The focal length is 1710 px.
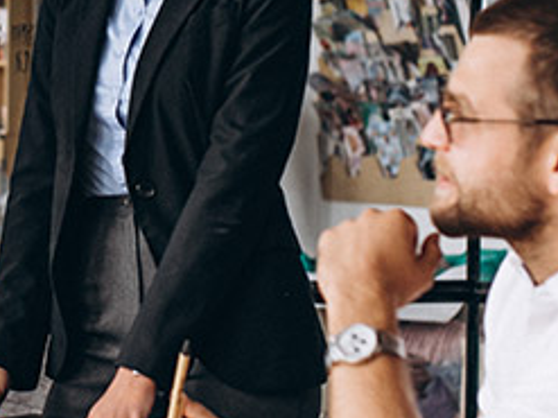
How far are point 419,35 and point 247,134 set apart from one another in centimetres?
221

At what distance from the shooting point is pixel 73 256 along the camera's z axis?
257 cm

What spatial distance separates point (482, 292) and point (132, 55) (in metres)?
2.22

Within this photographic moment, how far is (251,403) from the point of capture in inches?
97.6

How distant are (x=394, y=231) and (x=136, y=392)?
0.63 metres

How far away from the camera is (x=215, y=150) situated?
244 centimetres

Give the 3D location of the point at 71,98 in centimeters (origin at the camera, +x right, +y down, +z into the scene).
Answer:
(-31, -17, 258)

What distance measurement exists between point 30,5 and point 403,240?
2389 mm

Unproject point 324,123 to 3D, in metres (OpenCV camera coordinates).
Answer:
(0.11, -0.23, 4.58)

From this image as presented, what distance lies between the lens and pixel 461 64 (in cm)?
178

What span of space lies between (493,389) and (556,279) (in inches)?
7.6

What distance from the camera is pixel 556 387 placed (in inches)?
59.7

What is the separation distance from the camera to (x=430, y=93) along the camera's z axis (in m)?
4.67

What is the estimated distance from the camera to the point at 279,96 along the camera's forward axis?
8.23 feet

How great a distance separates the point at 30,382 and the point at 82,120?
411 millimetres

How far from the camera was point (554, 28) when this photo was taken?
5.70 feet

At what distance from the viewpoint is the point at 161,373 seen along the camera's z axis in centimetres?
232

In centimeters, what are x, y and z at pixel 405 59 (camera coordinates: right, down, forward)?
(32, -39, 463)
